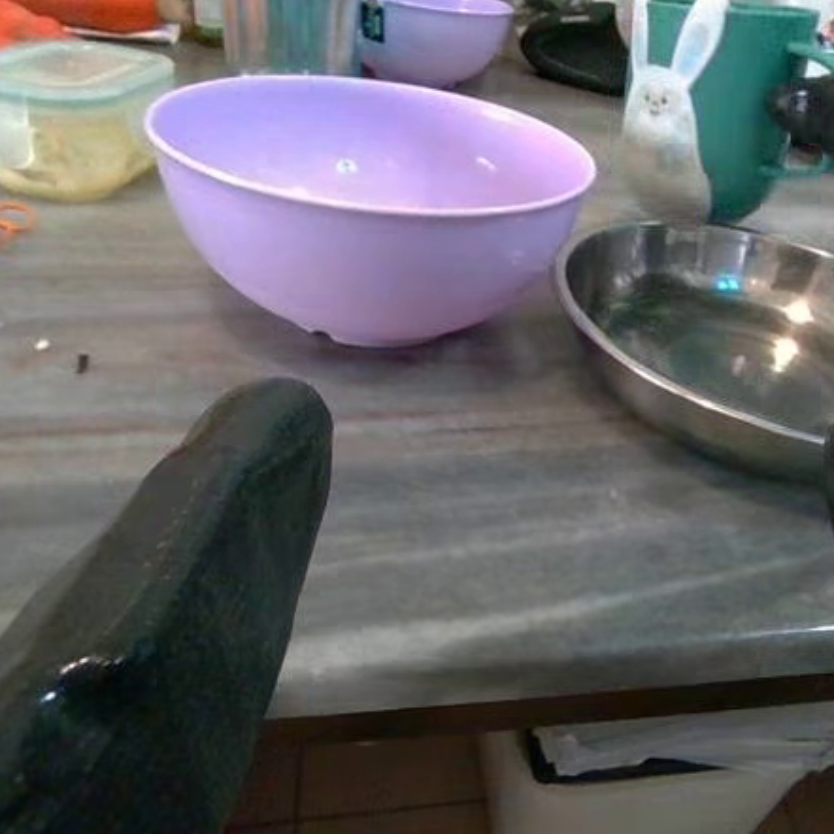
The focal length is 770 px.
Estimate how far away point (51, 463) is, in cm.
19.3
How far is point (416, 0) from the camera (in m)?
0.63
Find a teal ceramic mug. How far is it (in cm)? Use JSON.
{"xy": [704, 148], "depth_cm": 32.9}
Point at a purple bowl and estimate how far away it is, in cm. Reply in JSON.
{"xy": [382, 214], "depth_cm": 19.6}
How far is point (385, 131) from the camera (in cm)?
31.1
